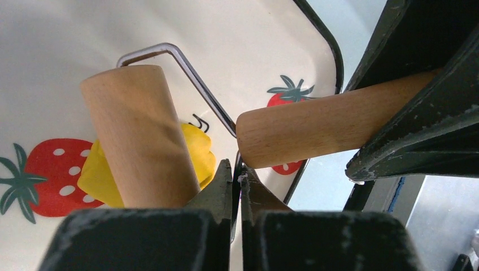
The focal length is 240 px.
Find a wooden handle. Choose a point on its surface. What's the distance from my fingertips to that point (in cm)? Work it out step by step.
Where the fingertips would meet: at (238, 167), depth ≈ 14.9 cm
Wooden handle: at (295, 132), depth ≈ 10.3 cm
Forward = object depth - fingertip depth = 10.3 - 14.9 = -4.6 cm
Right of the fingertips ≈ 2.4 cm
Down from the fingertips ≈ -2.1 cm
Total distance = √(forward² + right² + down²) = √((-4.6)² + 2.4² + (-2.1)²) = 5.6 cm
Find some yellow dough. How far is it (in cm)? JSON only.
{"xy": [97, 183], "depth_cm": 14.5}
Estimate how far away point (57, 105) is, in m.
0.132
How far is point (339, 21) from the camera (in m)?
0.241
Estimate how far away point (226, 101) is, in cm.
18.5
